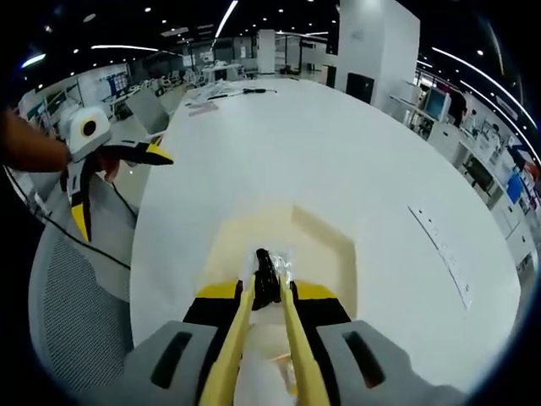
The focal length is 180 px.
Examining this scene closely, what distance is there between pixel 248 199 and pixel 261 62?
611.6 cm

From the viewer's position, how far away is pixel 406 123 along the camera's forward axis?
7.277 ft

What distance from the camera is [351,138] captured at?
0.53 metres

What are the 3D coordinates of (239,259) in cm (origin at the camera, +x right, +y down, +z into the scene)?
(-4.1, 8.0, 24.6)

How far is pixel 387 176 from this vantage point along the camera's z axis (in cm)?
39.4

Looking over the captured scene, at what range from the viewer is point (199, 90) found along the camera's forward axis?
1047 mm

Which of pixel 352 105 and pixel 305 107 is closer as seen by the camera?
pixel 305 107

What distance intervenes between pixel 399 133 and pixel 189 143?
879 millimetres

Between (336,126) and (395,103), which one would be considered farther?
(395,103)

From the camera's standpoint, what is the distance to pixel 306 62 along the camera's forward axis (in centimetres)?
443.9

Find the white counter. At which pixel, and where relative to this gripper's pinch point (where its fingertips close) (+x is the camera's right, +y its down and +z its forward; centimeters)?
[337,152], offset (18.1, -19.7, 32.8)

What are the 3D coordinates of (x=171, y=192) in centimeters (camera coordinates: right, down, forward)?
(-21.3, -2.5, 35.1)

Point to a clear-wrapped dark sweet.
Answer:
[267, 275]

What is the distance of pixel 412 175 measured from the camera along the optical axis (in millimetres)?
404

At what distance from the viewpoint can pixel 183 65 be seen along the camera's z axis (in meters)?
4.29

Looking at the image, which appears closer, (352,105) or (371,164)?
(371,164)

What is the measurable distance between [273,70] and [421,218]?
6.20 m

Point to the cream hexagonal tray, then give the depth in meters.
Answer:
(335,245), 0.247 meters

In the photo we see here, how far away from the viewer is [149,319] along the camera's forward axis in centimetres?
17.6

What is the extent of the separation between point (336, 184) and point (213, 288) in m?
0.34
